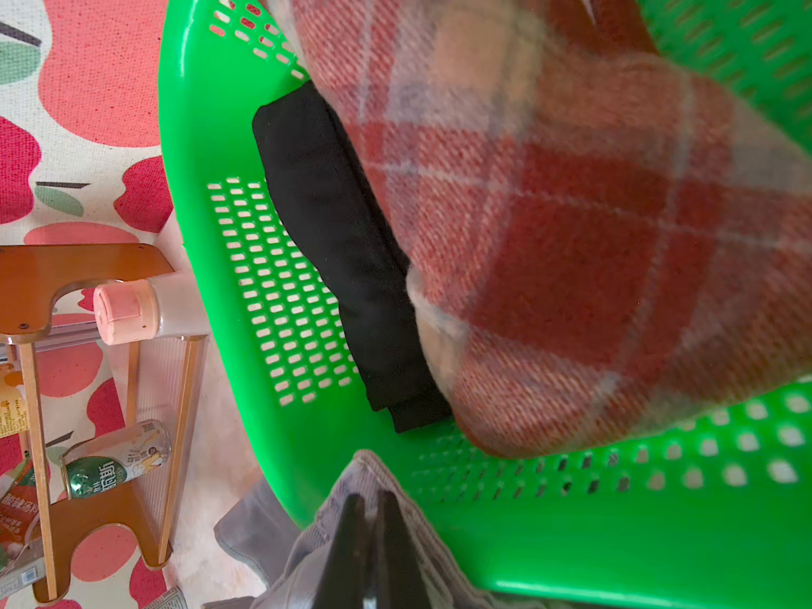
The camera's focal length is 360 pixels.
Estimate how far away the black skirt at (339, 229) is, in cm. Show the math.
Real span ≈ 17.2 cm
Edges: (277, 100), (433, 423)
Apparent span = √((433 − 277)² + (423 − 100)²) = 359 px
Distance = focal length × real span / apparent span = 360 × 17.2 / 359 = 17.2 cm
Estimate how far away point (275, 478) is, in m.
0.175
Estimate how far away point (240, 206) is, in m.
0.213
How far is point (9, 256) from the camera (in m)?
0.373
